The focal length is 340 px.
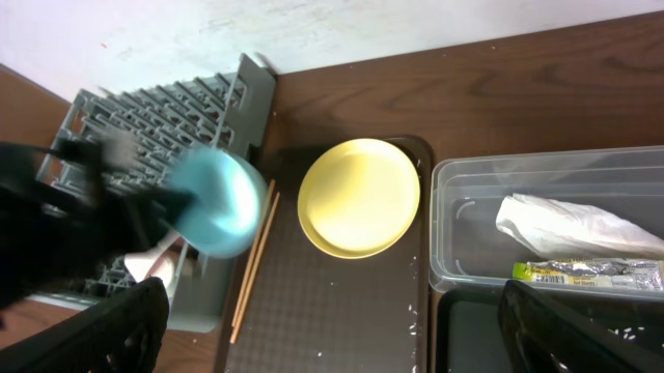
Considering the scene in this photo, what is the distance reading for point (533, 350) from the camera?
0.082 m

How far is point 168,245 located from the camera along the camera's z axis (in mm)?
471

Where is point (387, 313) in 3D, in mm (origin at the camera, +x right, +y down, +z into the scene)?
(74, 164, 429)

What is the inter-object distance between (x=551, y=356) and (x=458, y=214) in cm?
38.3

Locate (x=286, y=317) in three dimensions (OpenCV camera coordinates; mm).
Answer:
(-61, 190, 480)

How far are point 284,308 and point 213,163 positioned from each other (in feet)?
0.768

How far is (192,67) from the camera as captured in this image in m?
0.705

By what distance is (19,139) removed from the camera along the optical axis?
2.744 feet

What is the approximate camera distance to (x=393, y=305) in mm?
430

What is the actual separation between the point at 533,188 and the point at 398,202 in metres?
0.168

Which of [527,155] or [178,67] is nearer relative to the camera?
[527,155]

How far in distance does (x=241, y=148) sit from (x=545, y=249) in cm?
46.6

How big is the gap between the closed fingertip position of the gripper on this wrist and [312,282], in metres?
0.405

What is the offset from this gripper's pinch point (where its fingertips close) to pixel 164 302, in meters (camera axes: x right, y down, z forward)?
(-0.047, -0.001, 0.002)

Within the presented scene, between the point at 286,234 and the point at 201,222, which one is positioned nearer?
the point at 201,222

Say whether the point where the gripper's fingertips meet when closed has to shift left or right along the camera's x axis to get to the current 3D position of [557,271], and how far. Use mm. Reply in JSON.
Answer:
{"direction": "right", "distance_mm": 239}

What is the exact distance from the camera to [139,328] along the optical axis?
83mm

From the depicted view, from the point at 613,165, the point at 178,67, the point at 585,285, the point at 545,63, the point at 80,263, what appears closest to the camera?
the point at 80,263

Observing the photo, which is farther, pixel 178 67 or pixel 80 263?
pixel 178 67

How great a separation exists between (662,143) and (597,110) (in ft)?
0.249

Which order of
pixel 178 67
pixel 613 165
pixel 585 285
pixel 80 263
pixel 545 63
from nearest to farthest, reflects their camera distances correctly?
1. pixel 80 263
2. pixel 585 285
3. pixel 613 165
4. pixel 545 63
5. pixel 178 67

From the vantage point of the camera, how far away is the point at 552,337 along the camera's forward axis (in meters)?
0.073

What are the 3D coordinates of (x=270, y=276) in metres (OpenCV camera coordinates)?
(-0.091, 0.140, 0.516)

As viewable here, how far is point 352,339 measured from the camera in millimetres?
434

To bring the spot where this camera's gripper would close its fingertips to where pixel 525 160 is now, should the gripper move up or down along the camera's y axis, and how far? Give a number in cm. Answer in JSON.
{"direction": "up", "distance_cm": 6.3}

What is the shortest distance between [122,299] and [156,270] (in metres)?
0.438

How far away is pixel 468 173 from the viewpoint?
40.6 centimetres
